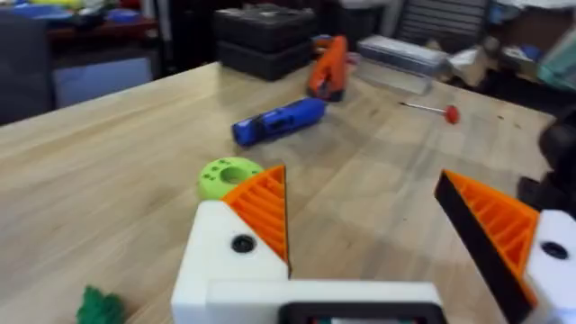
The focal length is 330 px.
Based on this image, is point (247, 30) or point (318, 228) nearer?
point (318, 228)

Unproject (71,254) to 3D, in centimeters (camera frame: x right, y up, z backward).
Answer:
(-21.6, -9.0, -33.1)

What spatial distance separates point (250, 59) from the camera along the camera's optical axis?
75.9cm

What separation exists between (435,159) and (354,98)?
9.90 inches

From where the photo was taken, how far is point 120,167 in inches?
17.76

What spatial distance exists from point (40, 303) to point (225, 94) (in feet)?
1.597

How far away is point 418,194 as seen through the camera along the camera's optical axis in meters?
0.480

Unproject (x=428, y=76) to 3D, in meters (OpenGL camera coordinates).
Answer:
(0.340, 0.209, -0.777)

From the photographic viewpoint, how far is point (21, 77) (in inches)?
40.43

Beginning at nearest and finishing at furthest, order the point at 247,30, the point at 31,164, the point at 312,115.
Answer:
the point at 31,164
the point at 312,115
the point at 247,30

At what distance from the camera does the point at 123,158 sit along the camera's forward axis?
1.539 ft

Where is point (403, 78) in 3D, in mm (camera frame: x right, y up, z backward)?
(292, 214, -810)

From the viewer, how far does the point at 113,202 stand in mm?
395

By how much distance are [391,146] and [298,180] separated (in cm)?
21.4

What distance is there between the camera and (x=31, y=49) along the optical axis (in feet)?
3.221

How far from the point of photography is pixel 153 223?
1.234 feet

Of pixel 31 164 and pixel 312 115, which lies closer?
pixel 31 164

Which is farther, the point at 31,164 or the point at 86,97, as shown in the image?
the point at 86,97

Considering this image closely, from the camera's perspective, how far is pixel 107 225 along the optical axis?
1.204 feet

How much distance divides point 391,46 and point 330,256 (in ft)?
2.088

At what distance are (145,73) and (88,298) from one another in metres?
1.421

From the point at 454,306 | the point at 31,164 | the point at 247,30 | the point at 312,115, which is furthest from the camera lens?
the point at 247,30

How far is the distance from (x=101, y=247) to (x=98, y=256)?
0.011m
